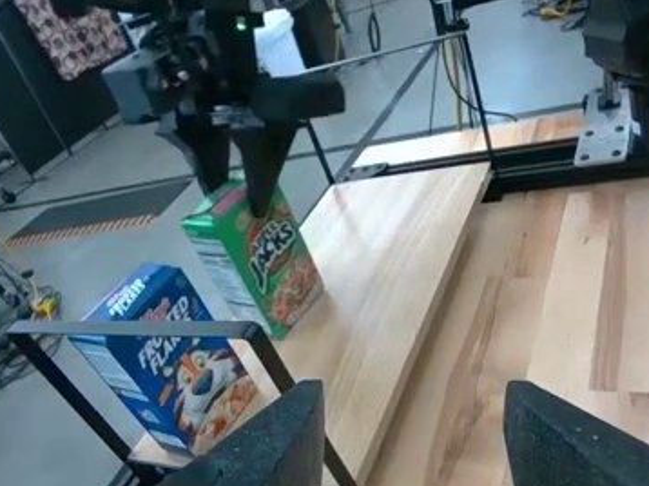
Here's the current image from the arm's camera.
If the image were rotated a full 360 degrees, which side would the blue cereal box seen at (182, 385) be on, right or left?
left
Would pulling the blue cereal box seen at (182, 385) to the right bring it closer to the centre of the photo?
yes
